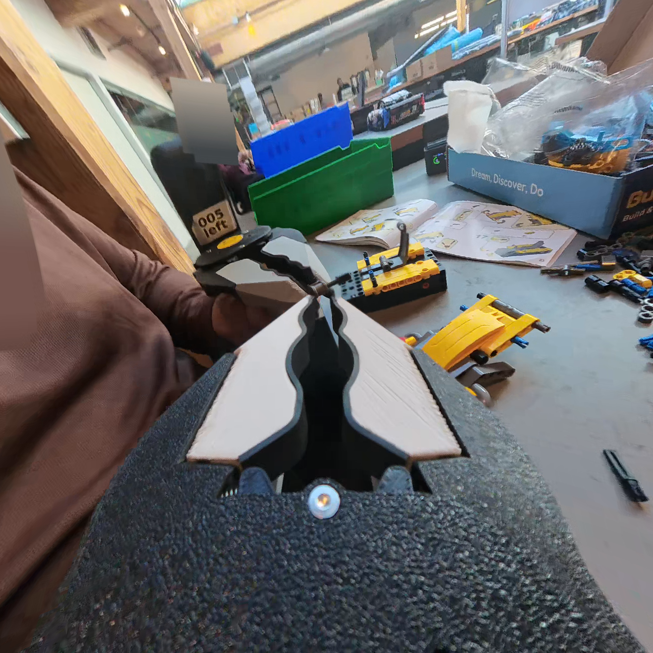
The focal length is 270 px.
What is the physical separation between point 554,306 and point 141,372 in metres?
0.352

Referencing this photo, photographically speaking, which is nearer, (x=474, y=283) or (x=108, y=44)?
(x=474, y=283)

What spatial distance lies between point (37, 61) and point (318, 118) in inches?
24.51

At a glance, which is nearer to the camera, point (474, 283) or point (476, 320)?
point (476, 320)

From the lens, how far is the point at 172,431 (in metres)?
0.069

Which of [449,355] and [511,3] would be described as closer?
[449,355]

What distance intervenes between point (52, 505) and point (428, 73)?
3630 mm

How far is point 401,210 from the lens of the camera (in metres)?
0.435

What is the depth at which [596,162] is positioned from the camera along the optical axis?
1.031 ft

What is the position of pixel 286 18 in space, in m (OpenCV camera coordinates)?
(-0.722, -5.620, 4.994)

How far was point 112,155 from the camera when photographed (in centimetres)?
73.7

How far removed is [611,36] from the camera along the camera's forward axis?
0.403m

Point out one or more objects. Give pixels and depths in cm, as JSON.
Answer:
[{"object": "green bin", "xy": [321, 191], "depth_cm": 51.5}, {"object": "open booklet", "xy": [459, 229], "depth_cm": 34.7}, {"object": "blue box", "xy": [537, 191], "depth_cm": 30.9}, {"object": "black-and-yellow base build", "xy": [396, 275], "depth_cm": 27.1}]

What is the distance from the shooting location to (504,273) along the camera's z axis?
269mm

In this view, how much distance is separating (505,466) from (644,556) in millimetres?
116

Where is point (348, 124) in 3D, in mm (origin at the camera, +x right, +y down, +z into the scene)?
(58, -539, 732)

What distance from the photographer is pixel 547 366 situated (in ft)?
0.599

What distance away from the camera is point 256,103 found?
3684 millimetres
